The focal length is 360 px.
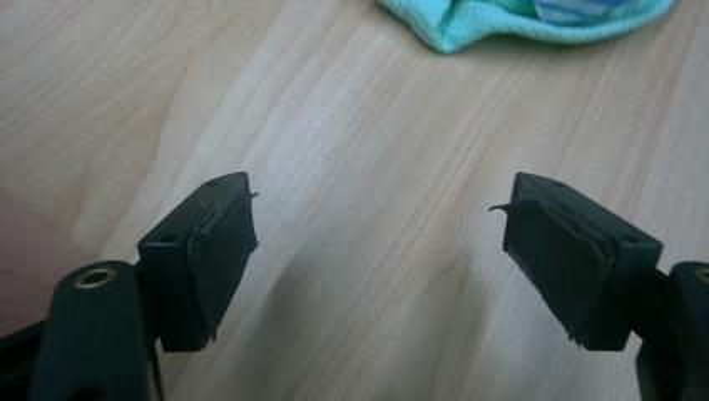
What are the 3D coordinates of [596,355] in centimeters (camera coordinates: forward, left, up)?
(10.8, -7.2, -4.6)

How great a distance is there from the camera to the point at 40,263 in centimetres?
11.5

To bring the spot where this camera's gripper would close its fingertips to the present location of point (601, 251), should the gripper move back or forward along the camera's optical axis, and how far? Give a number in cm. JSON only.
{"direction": "back", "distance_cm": 4.4}

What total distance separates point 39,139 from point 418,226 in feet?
0.488

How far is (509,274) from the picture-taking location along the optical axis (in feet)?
0.385

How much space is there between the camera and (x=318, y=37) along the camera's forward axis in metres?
0.160

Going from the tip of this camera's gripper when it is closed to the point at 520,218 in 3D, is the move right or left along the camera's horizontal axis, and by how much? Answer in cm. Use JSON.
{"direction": "right", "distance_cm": 3.4}

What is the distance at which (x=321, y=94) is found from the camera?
0.147 metres

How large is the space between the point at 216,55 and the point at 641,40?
7.28 inches

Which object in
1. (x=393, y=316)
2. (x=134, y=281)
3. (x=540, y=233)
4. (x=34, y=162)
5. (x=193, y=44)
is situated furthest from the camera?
(x=193, y=44)

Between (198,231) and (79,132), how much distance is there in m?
0.108

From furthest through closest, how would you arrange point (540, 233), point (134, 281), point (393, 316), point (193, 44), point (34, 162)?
1. point (193, 44)
2. point (34, 162)
3. point (393, 316)
4. point (540, 233)
5. point (134, 281)

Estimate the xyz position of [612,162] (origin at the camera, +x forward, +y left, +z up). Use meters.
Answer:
(0.133, -0.096, 0.014)

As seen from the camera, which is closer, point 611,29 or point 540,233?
point 540,233

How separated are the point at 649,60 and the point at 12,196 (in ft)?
0.840

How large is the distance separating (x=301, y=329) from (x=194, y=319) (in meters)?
0.046

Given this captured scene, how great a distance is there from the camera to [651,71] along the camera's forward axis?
0.494 ft

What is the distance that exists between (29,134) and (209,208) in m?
0.116

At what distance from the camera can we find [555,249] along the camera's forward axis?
0.080 metres

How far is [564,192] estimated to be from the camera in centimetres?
8.6

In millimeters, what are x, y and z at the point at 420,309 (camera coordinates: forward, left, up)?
(113, -21, -34)

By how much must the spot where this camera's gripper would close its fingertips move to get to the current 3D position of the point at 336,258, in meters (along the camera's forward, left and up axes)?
(0.008, 0.016, -0.017)

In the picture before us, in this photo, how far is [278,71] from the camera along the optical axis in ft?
0.499

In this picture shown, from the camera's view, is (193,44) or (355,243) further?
(193,44)

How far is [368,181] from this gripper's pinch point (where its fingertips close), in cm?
2.2

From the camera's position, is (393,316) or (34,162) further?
(34,162)

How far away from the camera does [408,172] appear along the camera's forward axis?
0.433 ft
